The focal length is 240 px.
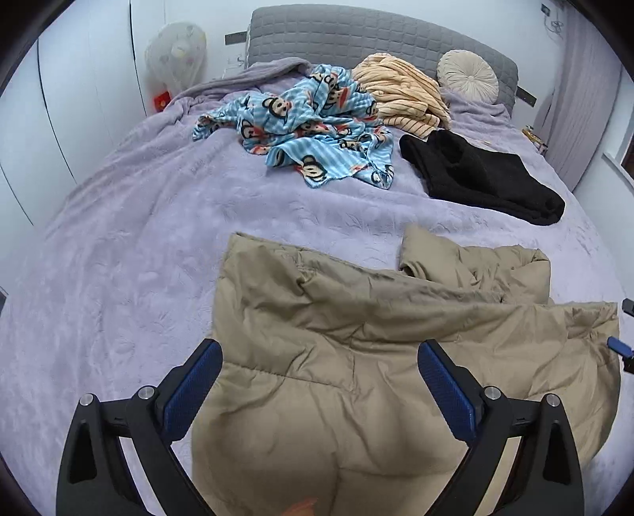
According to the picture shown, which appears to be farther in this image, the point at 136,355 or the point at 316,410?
the point at 136,355

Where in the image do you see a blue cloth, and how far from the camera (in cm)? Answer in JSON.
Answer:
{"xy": [317, 123], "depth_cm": 46.3}

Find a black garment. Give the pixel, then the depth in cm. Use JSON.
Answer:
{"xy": [483, 174], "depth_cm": 40.4}

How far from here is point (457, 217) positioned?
0.362 meters

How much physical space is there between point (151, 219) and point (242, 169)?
19.0cm

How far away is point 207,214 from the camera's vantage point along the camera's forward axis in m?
0.353

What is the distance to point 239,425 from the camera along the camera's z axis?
167 millimetres

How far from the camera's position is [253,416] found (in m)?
0.173

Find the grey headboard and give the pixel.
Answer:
[356,35]

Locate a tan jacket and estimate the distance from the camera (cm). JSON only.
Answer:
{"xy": [356, 357], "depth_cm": 21.6}

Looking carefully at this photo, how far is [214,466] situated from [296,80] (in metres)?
1.190

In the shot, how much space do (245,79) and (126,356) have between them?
1.018 m

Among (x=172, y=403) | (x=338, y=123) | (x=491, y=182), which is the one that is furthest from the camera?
(x=338, y=123)

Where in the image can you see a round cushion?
(468,75)

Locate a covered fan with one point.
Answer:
[176,55]

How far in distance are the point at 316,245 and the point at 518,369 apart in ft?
0.965

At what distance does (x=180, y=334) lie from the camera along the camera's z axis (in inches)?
9.27

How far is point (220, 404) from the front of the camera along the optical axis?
0.175m

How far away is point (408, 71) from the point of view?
1.955 ft

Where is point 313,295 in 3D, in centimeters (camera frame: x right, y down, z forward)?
(-0.5, 2.2, 22.8)

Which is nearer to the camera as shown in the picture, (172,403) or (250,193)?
(172,403)

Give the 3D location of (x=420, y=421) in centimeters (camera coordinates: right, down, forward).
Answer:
(8.7, 12.8, 17.0)

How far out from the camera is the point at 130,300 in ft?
0.823
